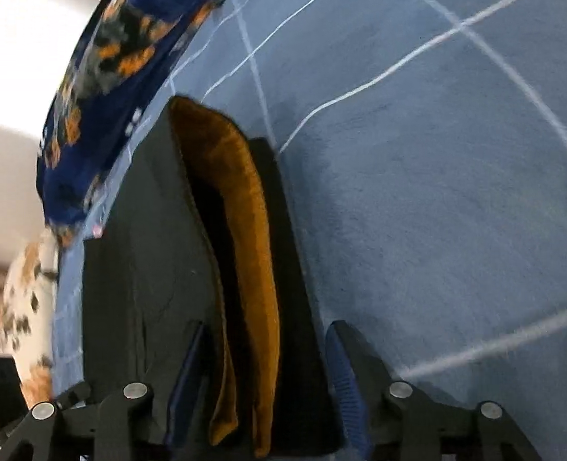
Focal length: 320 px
Prompt: Camera-to-point at (258,94) range?
Response: 8.3 in.

Prompt: How far is the point at (3,326) to the point at (258,94)?
Response: 42.0 in.

Prompt: Which is the more faraway one, the point at (49,218) or the point at (3,326)?
Response: The point at (3,326).

Prompt: How far is the point at (222,46) from the point at (108,61)?
Response: 8.5 in.

Prompt: Depth estimate for the point at (401,347), please.
Response: 3.9 in.

Prompt: Between the point at (108,61) and the point at (222,46), which is further from where the shot was taken?
Response: The point at (108,61).

